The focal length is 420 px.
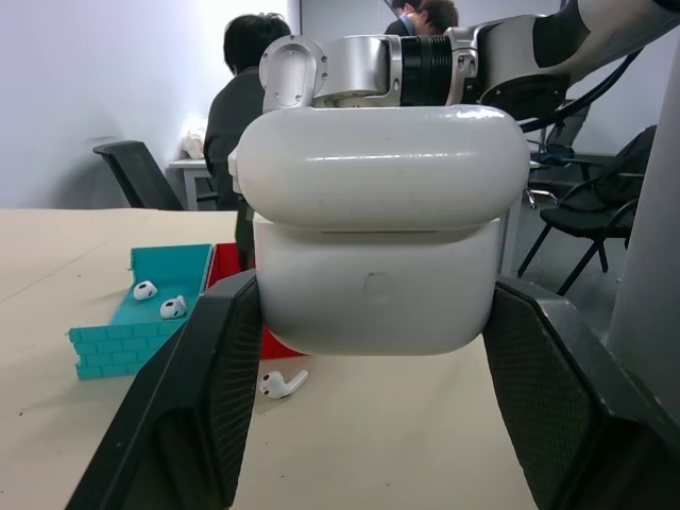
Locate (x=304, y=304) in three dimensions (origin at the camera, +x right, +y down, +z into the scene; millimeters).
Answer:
(-7, 9, 85)

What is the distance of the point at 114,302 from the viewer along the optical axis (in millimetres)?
380

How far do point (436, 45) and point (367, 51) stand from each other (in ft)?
0.186

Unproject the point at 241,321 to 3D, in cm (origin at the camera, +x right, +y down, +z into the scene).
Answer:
(-1.8, 1.2, 7.9)

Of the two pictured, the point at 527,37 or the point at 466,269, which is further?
the point at 527,37

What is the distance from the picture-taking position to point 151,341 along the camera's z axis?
0.846ft

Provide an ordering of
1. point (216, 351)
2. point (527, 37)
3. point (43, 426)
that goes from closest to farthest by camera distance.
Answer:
1. point (216, 351)
2. point (43, 426)
3. point (527, 37)

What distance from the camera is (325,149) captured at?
0.073 m

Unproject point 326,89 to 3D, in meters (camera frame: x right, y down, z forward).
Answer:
(-0.008, -0.121, 0.296)

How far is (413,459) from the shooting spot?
204mm

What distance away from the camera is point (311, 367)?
0.912ft

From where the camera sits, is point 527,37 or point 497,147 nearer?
point 497,147

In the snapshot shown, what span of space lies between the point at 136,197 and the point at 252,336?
3.196ft

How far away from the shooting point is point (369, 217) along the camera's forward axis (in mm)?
77

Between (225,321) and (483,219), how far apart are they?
0.051 m

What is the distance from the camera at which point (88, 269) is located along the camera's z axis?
459 mm

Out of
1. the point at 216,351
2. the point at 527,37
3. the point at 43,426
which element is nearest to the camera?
the point at 216,351

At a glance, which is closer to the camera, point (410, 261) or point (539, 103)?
point (410, 261)

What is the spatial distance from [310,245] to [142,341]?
21.6cm

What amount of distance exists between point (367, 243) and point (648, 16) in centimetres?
29.4

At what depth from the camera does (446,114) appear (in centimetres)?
7.7

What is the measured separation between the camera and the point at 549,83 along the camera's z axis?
0.982ft

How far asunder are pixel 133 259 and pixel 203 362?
14.80 inches
